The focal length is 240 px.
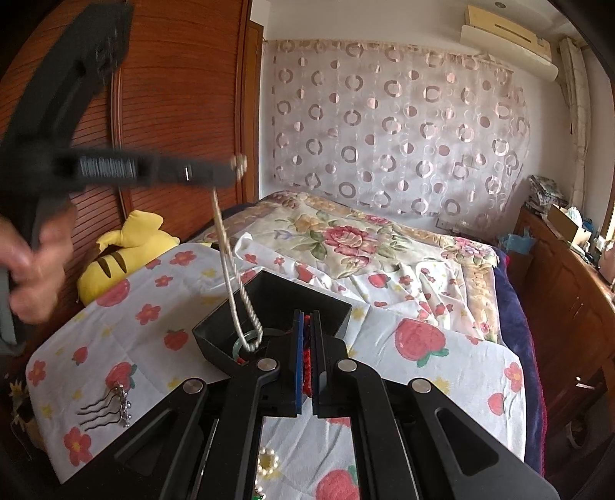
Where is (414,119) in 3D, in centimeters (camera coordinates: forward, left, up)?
(146.5, -84.4, 108.7)

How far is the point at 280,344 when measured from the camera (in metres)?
0.094

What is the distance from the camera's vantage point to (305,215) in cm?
120.6

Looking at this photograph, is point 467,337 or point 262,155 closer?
point 467,337

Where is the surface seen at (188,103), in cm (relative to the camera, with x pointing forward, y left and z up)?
(77.2, 51.2, 67.7)

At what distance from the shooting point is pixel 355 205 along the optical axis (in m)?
2.046

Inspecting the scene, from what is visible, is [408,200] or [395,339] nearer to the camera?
[395,339]

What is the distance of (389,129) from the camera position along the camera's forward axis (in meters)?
1.597

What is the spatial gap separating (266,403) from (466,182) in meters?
2.043

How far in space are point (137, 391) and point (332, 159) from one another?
2053 millimetres

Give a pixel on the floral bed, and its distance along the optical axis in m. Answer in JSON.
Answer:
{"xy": [346, 239], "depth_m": 1.077}

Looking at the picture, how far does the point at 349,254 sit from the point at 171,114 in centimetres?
96.2

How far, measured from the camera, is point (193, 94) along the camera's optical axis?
0.770 m

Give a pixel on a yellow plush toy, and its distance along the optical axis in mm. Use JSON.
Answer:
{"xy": [127, 250], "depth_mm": 580}

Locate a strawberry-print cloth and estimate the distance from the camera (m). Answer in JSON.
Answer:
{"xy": [461, 365], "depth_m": 0.240}

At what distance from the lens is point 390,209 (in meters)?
1.930

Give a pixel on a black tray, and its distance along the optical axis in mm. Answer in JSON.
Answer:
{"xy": [307, 294], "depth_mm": 281}

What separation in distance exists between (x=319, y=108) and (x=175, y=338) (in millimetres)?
2037

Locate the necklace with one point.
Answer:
[227,250]

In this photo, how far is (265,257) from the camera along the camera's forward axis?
2.595ft

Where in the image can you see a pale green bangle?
[236,350]

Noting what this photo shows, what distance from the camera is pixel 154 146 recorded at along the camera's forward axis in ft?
2.342

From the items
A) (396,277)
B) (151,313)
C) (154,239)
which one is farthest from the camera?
(396,277)
